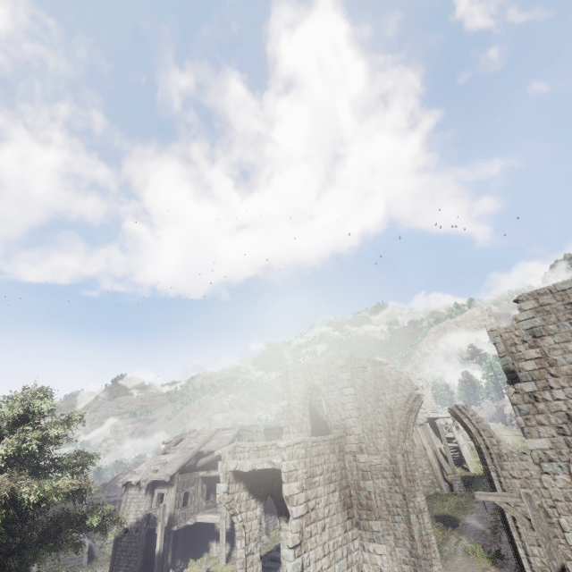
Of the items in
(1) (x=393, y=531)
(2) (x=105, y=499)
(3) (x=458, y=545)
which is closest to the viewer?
(1) (x=393, y=531)

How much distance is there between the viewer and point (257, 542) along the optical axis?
45.0ft

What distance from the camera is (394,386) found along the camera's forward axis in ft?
51.6

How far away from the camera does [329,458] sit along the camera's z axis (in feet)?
49.1

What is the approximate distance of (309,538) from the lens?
12219 mm

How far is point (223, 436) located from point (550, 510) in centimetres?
2089

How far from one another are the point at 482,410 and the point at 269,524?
6601 cm

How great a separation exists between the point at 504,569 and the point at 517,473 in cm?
474

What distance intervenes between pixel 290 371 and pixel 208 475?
10.8 metres

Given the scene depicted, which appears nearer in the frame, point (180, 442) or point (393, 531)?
point (393, 531)

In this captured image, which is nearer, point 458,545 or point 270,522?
point 458,545

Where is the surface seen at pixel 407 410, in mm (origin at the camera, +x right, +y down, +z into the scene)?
(6305, 6444, 14781)

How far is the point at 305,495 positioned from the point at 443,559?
25.9 ft

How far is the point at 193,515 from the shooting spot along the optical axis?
21109mm

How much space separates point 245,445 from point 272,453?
2.05m

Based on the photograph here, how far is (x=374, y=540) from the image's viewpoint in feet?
45.2

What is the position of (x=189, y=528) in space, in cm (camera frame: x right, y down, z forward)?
(-775, 1938, 2284)

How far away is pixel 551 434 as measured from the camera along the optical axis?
36.8 ft

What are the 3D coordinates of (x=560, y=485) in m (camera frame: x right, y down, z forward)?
(10.26, 7.46, 10.68)

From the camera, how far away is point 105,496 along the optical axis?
45312mm

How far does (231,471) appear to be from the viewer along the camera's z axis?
1388 centimetres

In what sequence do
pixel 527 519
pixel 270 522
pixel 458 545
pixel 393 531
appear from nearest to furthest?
pixel 527 519 → pixel 393 531 → pixel 458 545 → pixel 270 522

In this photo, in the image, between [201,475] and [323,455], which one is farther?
[201,475]
